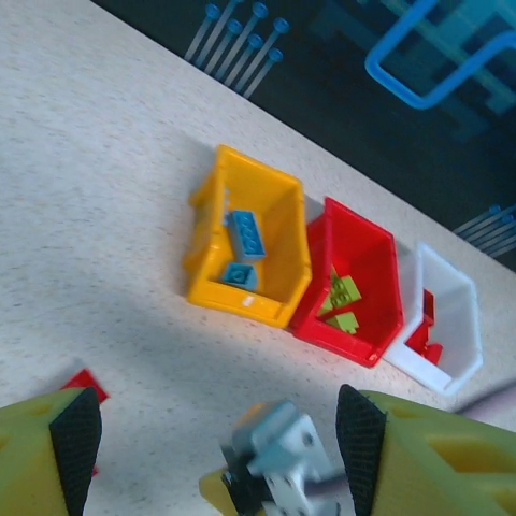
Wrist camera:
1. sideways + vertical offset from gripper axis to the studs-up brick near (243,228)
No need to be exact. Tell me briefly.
Shift 3 cm right and 13 cm down.
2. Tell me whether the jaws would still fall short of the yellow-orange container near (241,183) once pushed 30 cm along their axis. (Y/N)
Y
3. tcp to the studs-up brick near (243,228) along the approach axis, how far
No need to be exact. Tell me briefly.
Close to 41 cm.
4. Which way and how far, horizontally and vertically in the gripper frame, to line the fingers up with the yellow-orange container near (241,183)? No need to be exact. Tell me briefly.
Move 2 cm right and 8 cm down.
